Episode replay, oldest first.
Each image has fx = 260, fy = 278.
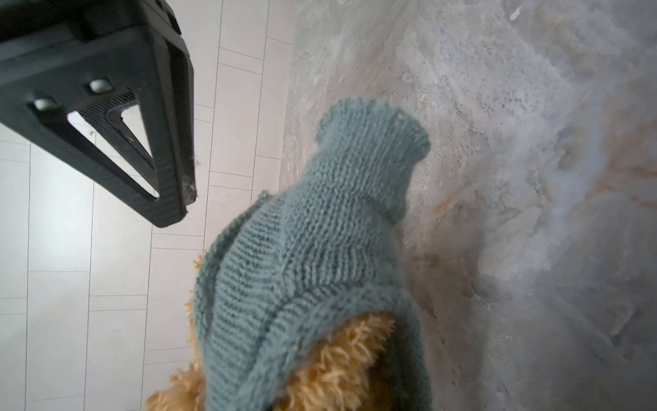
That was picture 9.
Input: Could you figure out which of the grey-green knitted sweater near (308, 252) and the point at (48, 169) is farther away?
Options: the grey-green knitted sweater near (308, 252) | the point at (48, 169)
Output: the point at (48, 169)
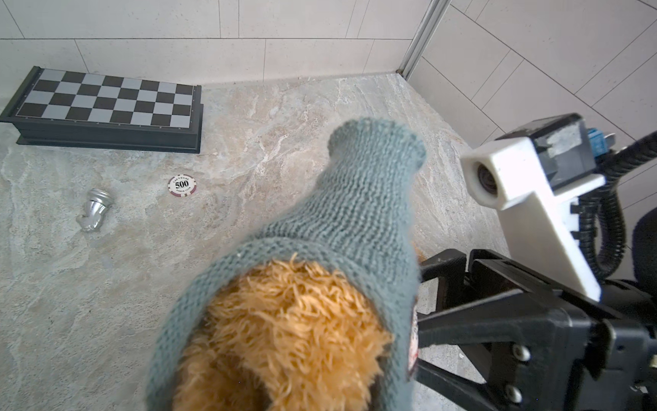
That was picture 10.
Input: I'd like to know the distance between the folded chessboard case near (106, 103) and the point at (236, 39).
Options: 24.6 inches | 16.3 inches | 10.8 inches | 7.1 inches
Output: 10.8 inches
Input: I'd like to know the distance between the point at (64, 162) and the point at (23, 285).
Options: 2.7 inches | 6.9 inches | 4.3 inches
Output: 6.9 inches
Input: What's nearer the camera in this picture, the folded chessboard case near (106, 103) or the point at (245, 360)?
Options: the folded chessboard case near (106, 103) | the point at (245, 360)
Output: the point at (245, 360)
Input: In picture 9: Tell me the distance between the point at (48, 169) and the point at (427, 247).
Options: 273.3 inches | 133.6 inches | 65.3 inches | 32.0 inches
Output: 32.0 inches
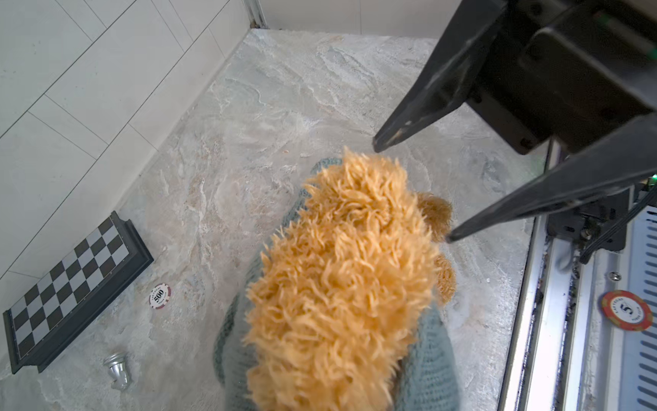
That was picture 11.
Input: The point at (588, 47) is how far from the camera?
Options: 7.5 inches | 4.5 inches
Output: 4.5 inches
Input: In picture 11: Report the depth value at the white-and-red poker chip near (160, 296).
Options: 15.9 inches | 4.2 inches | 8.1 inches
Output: 15.9 inches
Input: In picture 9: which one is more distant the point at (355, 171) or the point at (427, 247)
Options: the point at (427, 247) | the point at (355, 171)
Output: the point at (427, 247)
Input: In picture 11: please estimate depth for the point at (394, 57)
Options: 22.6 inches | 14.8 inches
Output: 22.6 inches
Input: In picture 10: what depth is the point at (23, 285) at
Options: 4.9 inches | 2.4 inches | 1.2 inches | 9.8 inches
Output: 9.8 inches
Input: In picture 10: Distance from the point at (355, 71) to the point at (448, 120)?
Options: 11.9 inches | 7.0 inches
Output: 11.9 inches
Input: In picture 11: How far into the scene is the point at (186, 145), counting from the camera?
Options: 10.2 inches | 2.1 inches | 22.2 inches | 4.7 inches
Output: 22.2 inches
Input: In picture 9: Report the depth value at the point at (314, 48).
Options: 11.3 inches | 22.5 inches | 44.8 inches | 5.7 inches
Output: 22.5 inches
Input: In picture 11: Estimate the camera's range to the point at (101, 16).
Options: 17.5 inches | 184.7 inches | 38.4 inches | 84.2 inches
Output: 17.5 inches
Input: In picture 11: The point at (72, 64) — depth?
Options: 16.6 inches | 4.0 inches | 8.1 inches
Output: 16.6 inches
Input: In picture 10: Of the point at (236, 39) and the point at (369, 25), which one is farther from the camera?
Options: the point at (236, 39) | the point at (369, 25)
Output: the point at (369, 25)
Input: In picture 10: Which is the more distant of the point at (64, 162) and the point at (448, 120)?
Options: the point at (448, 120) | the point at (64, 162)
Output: the point at (448, 120)
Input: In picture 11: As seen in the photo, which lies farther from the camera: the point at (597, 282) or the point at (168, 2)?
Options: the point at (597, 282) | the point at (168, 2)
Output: the point at (168, 2)
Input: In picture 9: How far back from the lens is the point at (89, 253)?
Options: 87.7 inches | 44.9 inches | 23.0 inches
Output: 23.0 inches
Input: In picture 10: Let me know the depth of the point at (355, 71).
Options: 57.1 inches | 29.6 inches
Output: 29.6 inches
